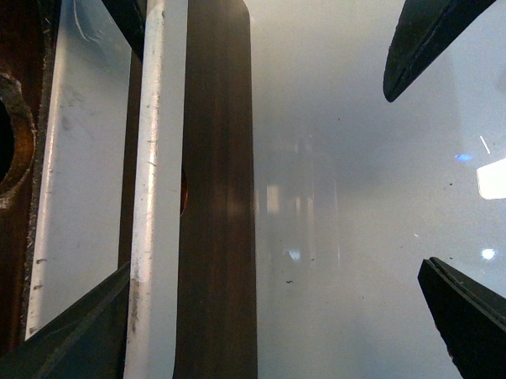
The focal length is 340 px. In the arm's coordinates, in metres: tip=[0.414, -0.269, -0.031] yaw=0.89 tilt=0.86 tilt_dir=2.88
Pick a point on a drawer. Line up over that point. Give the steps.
Drawer: pixel (87, 210)
Spot straight below the gripper: (353, 279)
Gap right in the image ≈ -0.053 m
Gap up in the image ≈ 0.015 m
Image right, in the arm's axes = (cos(yaw), sin(yaw)) = (cos(0.89), sin(0.89)) = (0.629, 0.777)
Image up, in the arm's axes = (-sin(yaw), cos(yaw)) = (-0.777, 0.629)
Move = gap right · image right + gap up · image up = -0.053 · (0.629, 0.777) + 0.015 · (-0.777, 0.629) = (-0.045, -0.032) m
New position = tip + move = (0.414, -0.269) + (-0.045, -0.032) = (0.369, -0.301) m
Distance to move = √((-0.045)² + (-0.032)²) = 0.055 m
Lined up before the move (within 0.02 m)? 0.055 ≥ 0.02, so no
